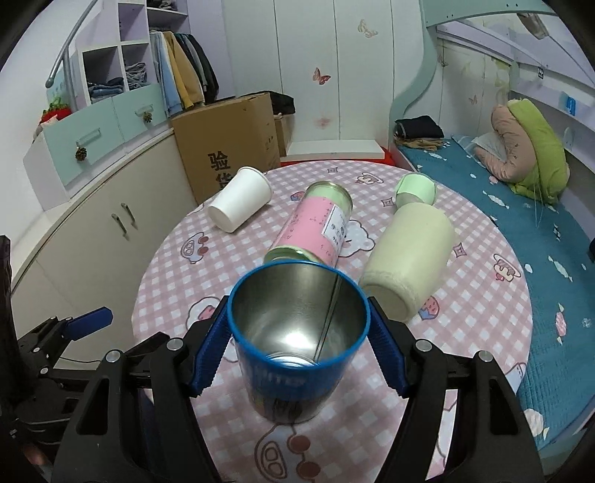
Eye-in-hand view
Going by the photo, to move the green cap near (418, 186) to where the white paper cup near (240, 204) is, would you go right or left? left
quick one: does the pink-and-green canister near (316, 230) move right or left to get to the green cap near (418, 186)? right
Is the pink-and-green canister near (316, 230) supposed to come closer to the camera or go farther from the camera to get to the white paper cup near (240, 204)? farther
Considering the gripper fingers open to 9.8 cm, is the white paper cup near (240, 204) too wide to fit between them? nope
